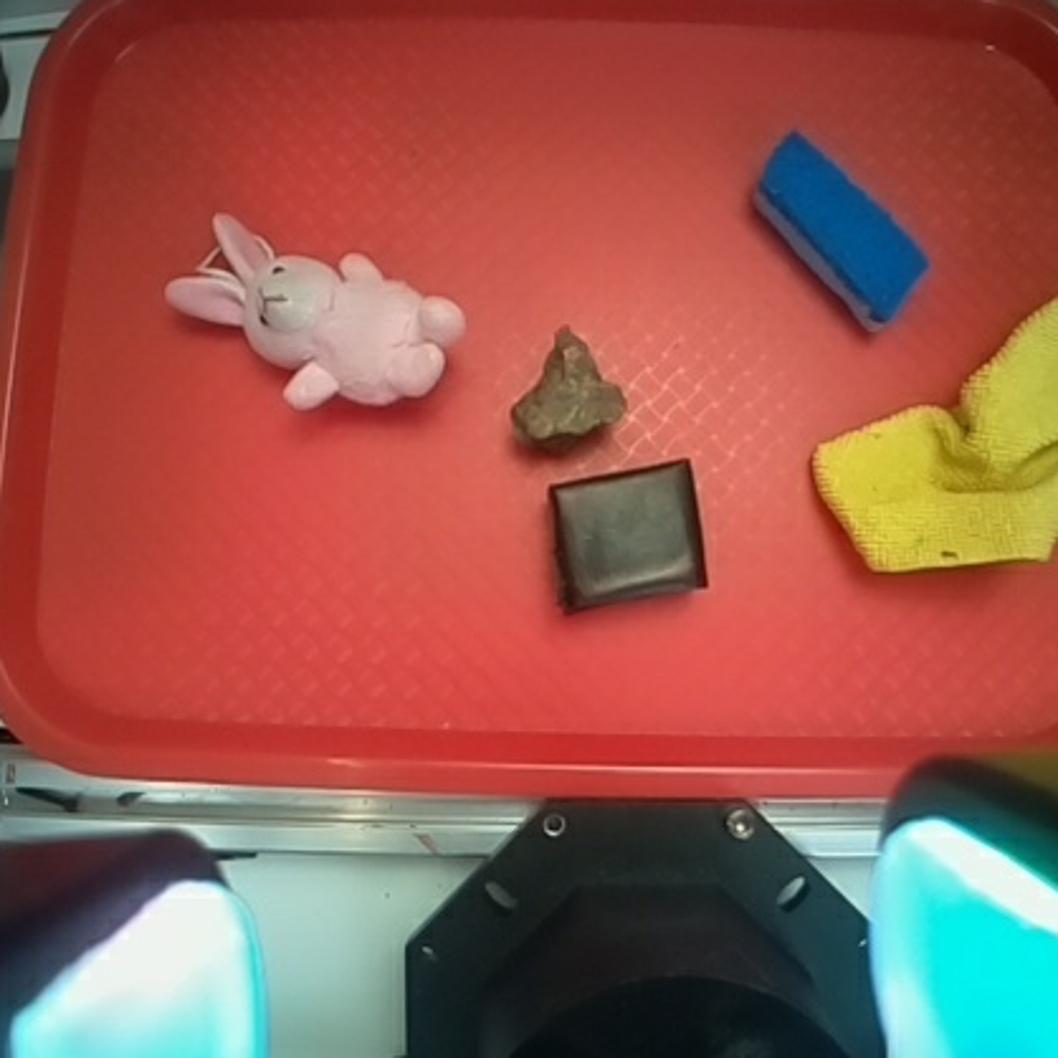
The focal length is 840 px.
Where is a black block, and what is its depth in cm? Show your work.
Pixel: (631, 535)
Edges: (555, 548), (700, 523)
Size in pixels = sqrt((700 - 555)^2 + (548 - 523)^2) = 147 px
Physical size ≈ 4.6 cm
Distance = focal length * physical size / size in pixels = 840 * 4.6 / 147 = 26.3 cm
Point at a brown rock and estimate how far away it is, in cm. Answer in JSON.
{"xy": [568, 391], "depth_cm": 27.4}
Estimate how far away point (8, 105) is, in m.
0.312
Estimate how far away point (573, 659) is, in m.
0.282
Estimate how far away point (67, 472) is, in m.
0.291
